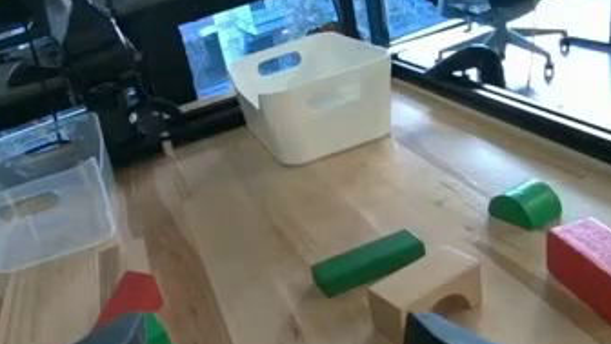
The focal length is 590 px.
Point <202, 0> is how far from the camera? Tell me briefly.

45.1 inches from the camera.

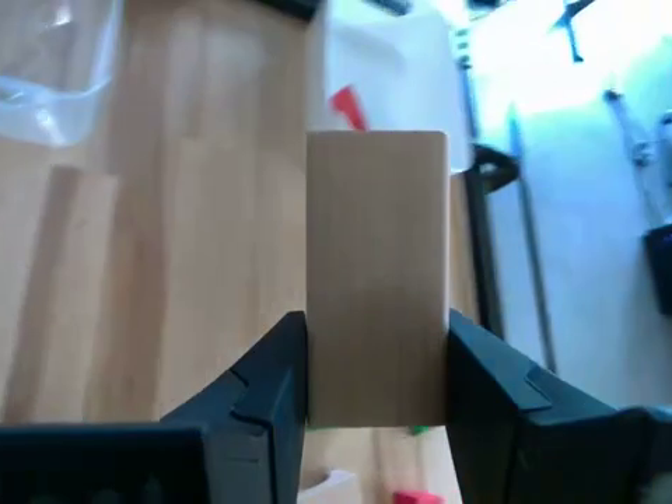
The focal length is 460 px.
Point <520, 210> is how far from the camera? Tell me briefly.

81.3 inches from the camera.

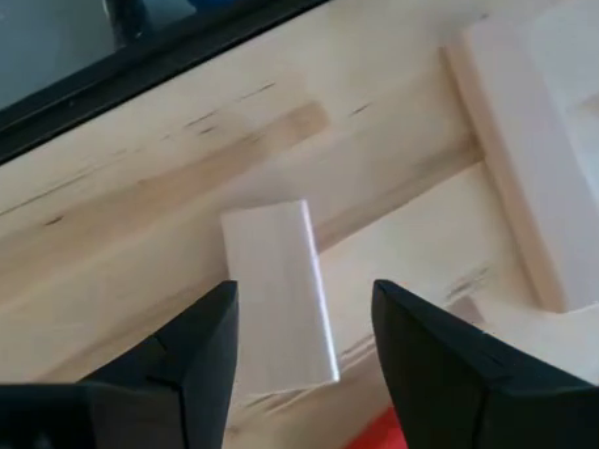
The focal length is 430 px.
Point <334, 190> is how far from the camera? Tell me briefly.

6.9 inches from the camera.

